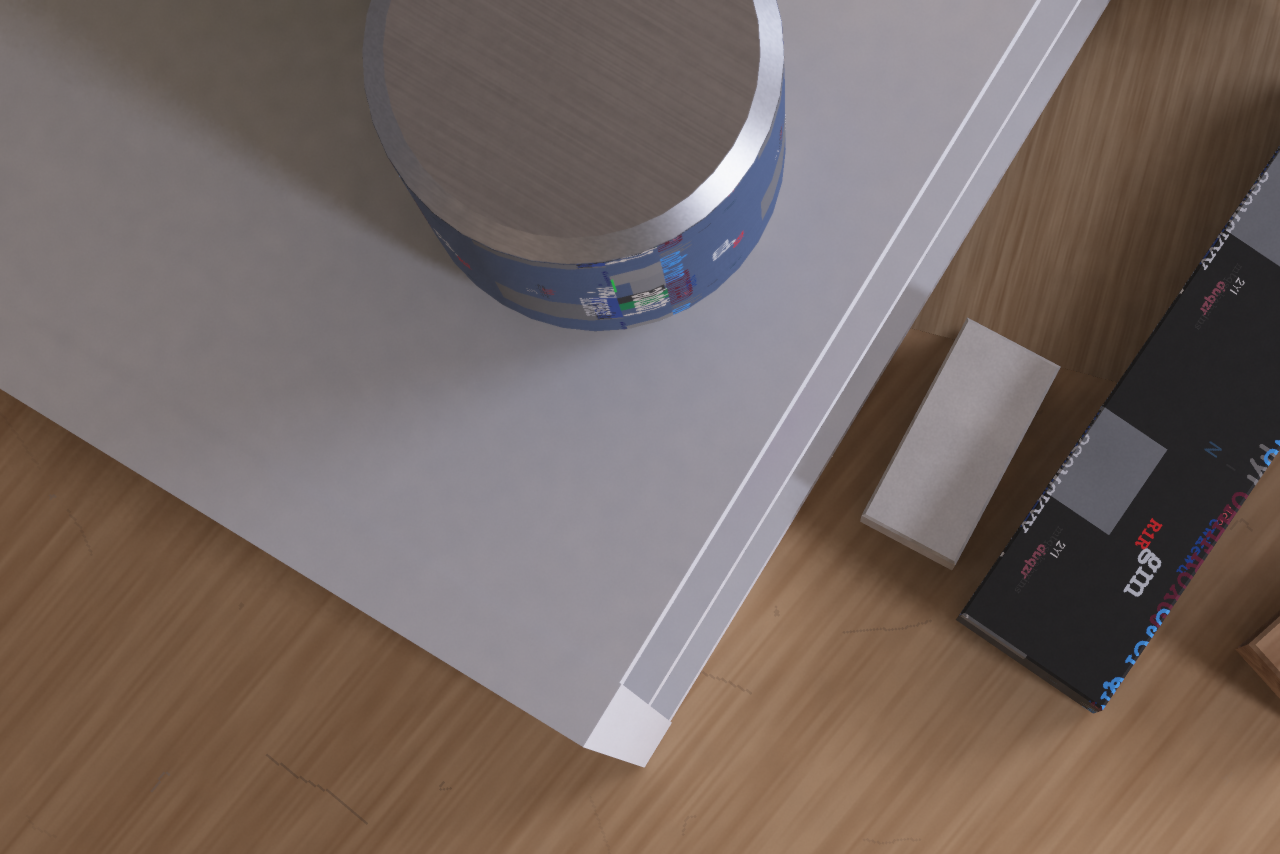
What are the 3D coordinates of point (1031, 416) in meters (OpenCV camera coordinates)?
(0.107, -0.003, 1.146)

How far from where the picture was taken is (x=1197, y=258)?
117.4cm

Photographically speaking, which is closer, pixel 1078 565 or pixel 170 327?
pixel 170 327

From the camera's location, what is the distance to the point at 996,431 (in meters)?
1.146

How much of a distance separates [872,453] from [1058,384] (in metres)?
0.055

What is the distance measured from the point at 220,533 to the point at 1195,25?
309 mm

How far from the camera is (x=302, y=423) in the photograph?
83.8cm

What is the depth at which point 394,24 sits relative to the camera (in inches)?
28.86

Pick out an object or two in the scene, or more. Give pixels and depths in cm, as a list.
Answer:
- box (959, 443): 114.6 cm

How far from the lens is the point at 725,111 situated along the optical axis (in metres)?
0.730

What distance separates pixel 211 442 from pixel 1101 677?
0.363 meters

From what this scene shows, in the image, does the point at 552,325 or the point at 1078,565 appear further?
the point at 1078,565

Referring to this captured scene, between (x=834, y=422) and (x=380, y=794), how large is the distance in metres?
0.163

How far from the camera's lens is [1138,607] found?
3.702 ft

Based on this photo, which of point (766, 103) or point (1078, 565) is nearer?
point (766, 103)

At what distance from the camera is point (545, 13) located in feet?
2.403

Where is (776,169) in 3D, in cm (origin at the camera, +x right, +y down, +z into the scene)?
(2.6, -4.9, 79.7)

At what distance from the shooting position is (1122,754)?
1.162m
